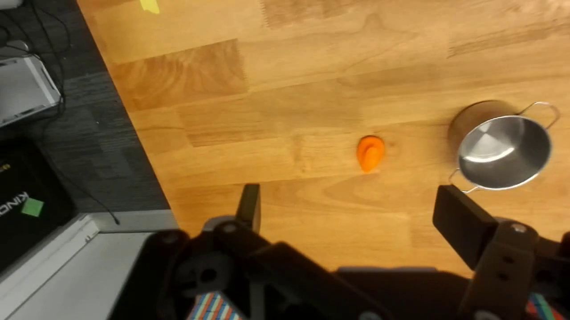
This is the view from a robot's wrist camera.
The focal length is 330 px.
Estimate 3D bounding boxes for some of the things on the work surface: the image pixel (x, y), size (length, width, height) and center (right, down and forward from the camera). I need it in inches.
orange toy: [370, 151], [1.7, 1.5, 1.1], [4.8, -0.5, 18.5] in

